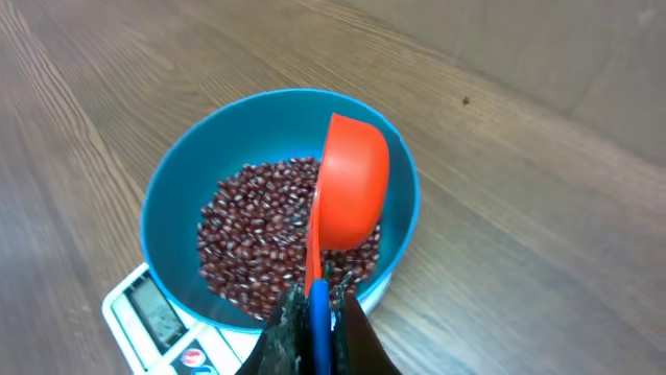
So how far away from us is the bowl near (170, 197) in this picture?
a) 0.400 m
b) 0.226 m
b
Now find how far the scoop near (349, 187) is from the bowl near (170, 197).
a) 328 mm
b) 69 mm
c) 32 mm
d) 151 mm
d
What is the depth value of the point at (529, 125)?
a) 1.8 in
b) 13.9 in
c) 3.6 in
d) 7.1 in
b
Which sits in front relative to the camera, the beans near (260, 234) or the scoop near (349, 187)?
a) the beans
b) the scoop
b
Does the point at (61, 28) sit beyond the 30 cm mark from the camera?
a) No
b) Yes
b
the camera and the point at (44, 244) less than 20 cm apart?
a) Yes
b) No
b
